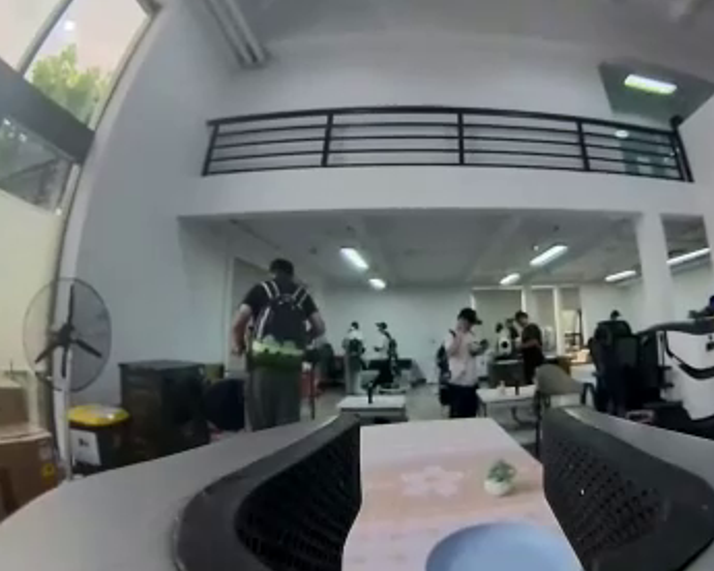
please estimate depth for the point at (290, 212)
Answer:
3.23 meters
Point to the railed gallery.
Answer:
(445, 143)
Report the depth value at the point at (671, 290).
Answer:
2.29 meters
